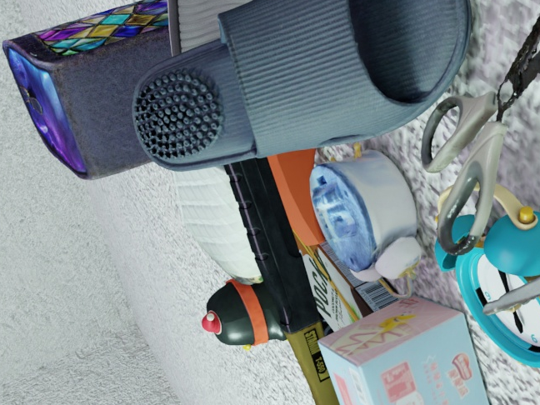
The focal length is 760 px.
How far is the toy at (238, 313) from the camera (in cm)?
98.1
